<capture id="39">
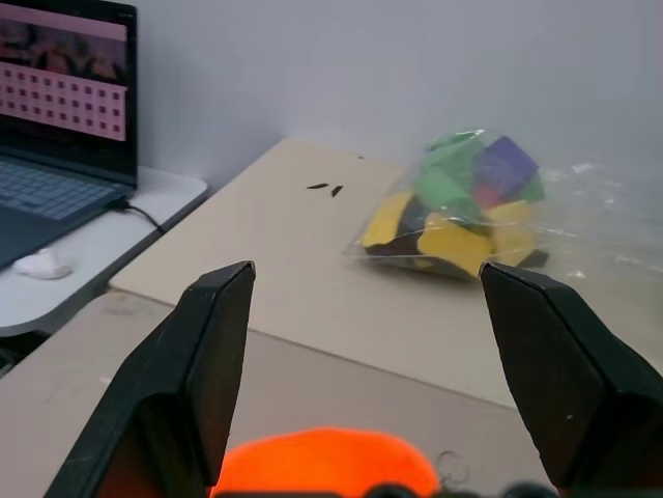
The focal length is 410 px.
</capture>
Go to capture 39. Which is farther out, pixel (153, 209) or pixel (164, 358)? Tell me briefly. Pixel (153, 209), I'd say.
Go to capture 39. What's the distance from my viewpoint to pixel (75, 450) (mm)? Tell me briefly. About 55 mm from the camera.
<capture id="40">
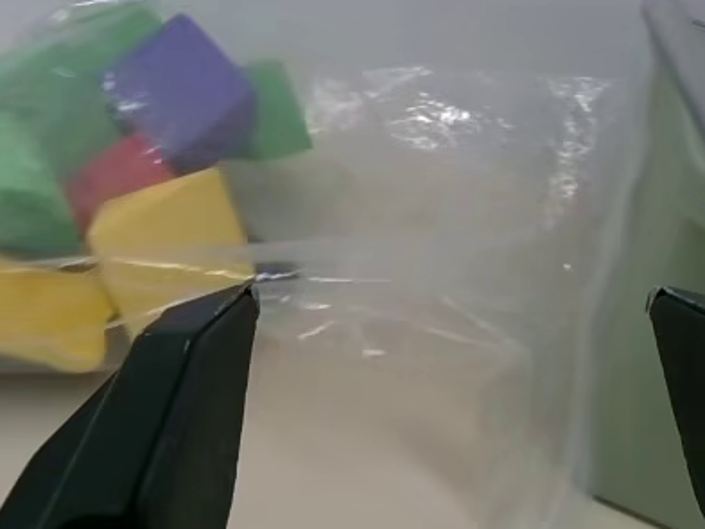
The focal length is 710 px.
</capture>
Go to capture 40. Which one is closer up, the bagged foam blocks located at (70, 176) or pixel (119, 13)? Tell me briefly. It looks like the bagged foam blocks located at (70, 176) is nearer.
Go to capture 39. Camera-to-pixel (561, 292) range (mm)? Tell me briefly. Approximately 78 mm.
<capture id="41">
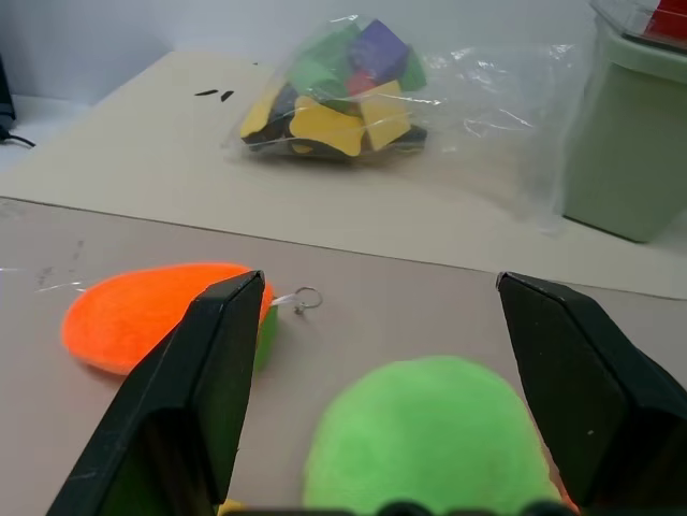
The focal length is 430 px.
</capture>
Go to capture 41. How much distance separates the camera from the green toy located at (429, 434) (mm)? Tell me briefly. Its depth is about 150 mm.
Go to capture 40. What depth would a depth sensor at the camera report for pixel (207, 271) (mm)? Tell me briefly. That's 265 mm.
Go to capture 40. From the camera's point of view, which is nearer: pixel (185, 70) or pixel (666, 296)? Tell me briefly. Pretty sure it's pixel (666, 296).
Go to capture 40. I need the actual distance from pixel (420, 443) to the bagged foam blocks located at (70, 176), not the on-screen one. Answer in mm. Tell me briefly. 167 mm or so.
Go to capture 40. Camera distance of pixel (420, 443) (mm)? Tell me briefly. Its depth is about 287 mm.
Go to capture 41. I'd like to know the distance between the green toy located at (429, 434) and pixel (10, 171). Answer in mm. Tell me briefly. Somewhere around 362 mm.
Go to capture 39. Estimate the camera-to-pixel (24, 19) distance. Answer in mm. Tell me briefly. Somewhere near 529 mm.
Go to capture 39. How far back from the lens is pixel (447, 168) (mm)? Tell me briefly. The camera is 376 mm from pixel (447, 168).
